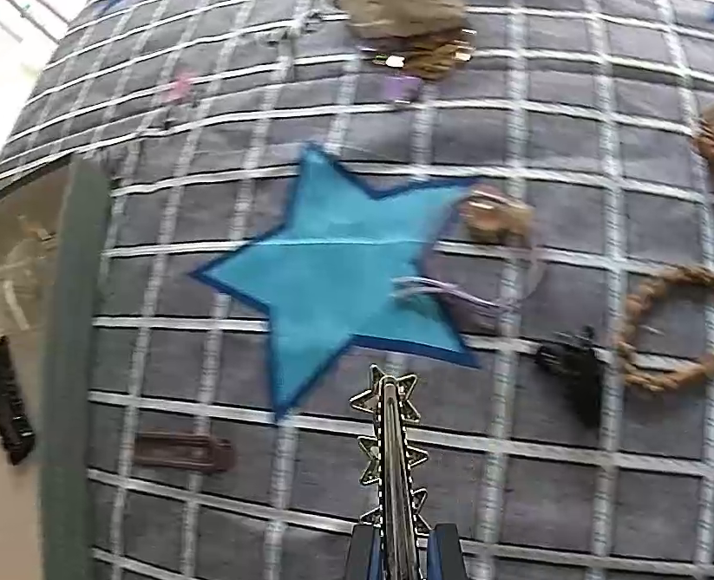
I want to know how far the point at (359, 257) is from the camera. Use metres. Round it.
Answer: 0.23 m
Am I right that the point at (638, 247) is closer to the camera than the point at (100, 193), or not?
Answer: Yes
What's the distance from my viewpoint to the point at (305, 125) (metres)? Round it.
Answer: 0.27 m
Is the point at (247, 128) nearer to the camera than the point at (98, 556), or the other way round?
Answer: The point at (98, 556)
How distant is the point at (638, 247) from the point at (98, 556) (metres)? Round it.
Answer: 0.29 m
